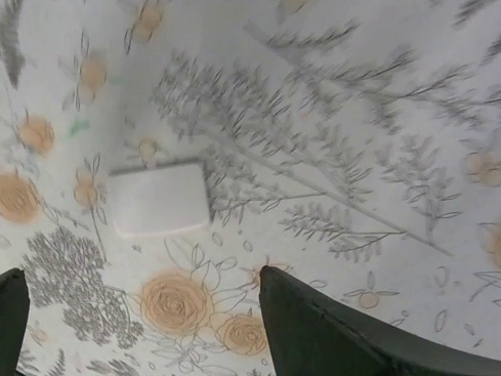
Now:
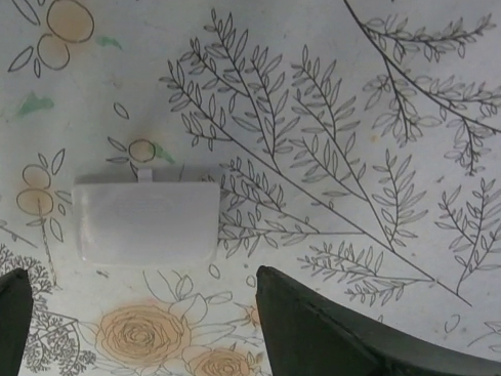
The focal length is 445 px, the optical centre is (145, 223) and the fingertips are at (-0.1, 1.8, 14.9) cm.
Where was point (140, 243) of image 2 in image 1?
[157, 218]
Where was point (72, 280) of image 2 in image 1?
[116, 255]
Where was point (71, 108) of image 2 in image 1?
[99, 126]
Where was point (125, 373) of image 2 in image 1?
[168, 344]
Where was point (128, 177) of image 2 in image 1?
[141, 169]
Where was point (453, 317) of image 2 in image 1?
[439, 269]
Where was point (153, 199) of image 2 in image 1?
[159, 182]
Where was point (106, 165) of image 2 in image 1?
[126, 162]
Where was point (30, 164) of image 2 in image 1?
[80, 167]
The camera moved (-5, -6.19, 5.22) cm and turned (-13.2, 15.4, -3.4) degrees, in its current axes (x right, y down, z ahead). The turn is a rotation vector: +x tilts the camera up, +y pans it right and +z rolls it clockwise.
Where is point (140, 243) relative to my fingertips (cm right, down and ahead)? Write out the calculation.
In image 1: (157, 218)
Lens distortion: small
With the camera's turn undone = (157, 218) rotated by (13.2, -15.4, 3.4) degrees = (37, 108)
Disparity in y = 108 − 243 = -135 px
Pixels from centre = 108 − 223 = -115 px
Depth = (focal length × move down − pixels from centre × move ahead) / disparity = (445 × (-6.19) − (-115) × 5.22) / (-135) = (-2754.55 − (-600.3)) / (-135) = -2154.25 / (-135) = 16.0 cm
Right of the camera = (x − centre x) × depth / focal length = (140 − 145) × 16.0 / 445 = -0.2 cm
Down from the camera = (y − centre y) × depth / focal length = (243 − 223) × 16.0 / 445 = 0.7 cm
Offset = (right, down, depth) − fingertips = (-0.2, 0.7, 16.0) − (-0.1, 1.8, 14.9) = (-0.1, -1.1, 1.1) cm
Is that point where the fingertips would close? maybe
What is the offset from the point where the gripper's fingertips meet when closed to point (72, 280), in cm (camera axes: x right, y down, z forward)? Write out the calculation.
In image 1: (116, 255)
Lens distortion: small
With the camera's turn undone = (116, 255) rotated by (13.2, -15.4, 3.4) degrees = (-10, 144)
Disparity in y = 144 − 280 = -136 px
Pixels from centre = 144 − 223 = -79 px
Depth = (focal length × move down − pixels from centre × move ahead) / disparity = (445 × (-6.19) − (-79) × 5.22) / (-136) = (-2754.55 − (-412.38)) / (-136) = -2342.17 / (-136) = 17.2 cm
Right of the camera = (x − centre x) × depth / focal length = (72 − 145) × 17.2 / 445 = -2.8 cm
Down from the camera = (y − centre y) × depth / focal length = (280 − 223) × 17.2 / 445 = 2.2 cm
Offset = (right, down, depth) − fingertips = (-2.8, 2.2, 17.2) − (-0.1, 1.8, 14.9) = (-2.7, 0.4, 2.3) cm
Is that point where the fingertips would close? no
